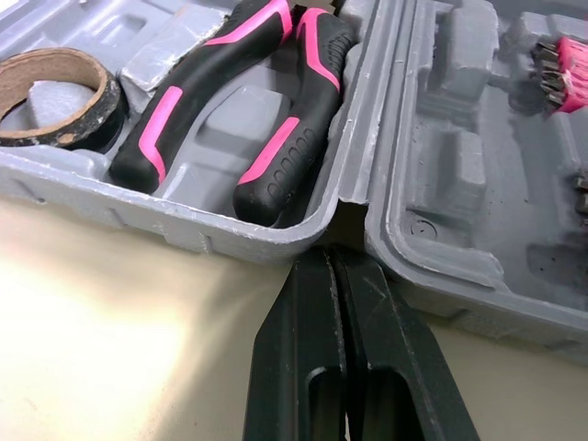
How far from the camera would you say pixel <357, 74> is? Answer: 0.111 m.
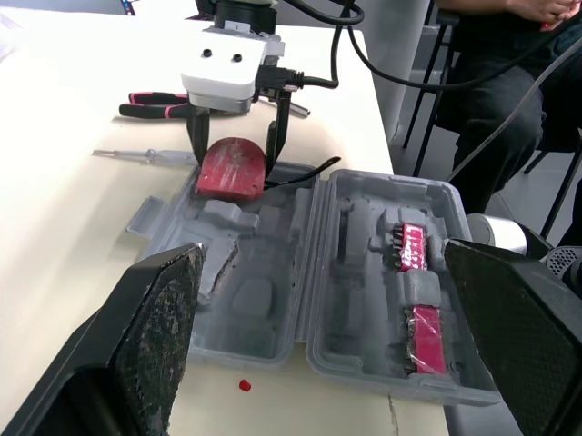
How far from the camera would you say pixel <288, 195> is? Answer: 0.324 m.
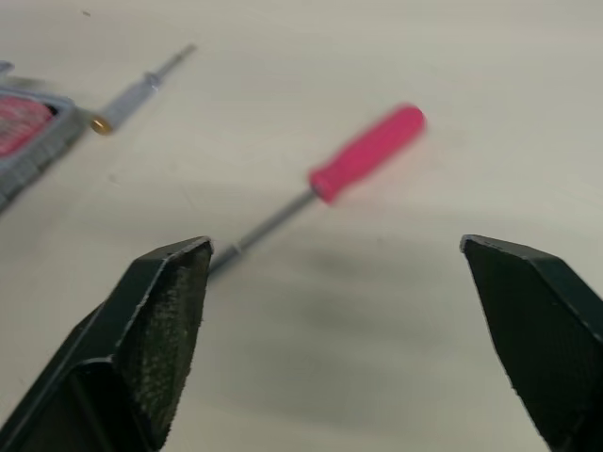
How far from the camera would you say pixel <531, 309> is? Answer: 0.071 m.
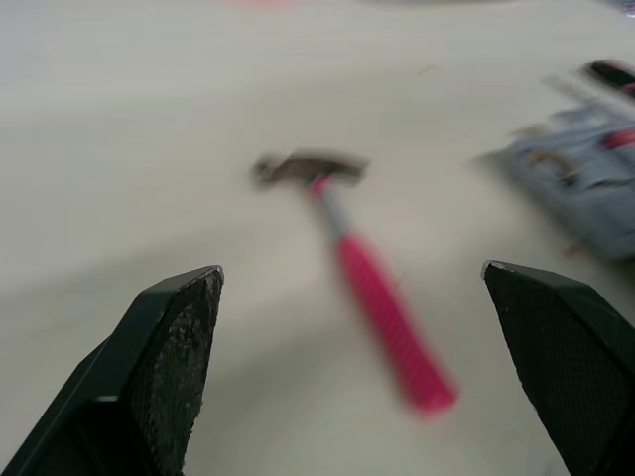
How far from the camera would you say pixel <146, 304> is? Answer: 0.070 m.
